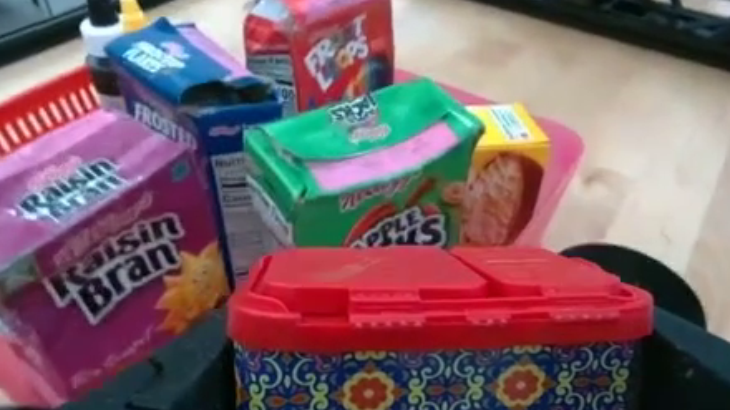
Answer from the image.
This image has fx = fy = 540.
At what distance from the camera does the spot at pixel (541, 266) appear? Use a full sentence.
The distance between the lens and the spot at pixel (541, 266) is 0.095 m.
Guess how far the spot at pixel (387, 14) is from the lens. Use a full sentence.
The spot at pixel (387, 14) has a depth from the camera of 0.287 m.
what is distance of the spot at pixel (317, 226) to the camera
Use a full sentence.
From the look of it, the spot at pixel (317, 226) is 0.172 m from the camera.
How much distance lies between the spot at pixel (387, 14) and the spot at pixel (513, 404), point to point? Use a full sentence.
From the spot at pixel (387, 14) to the spot at pixel (513, 404) it is 0.250 m.
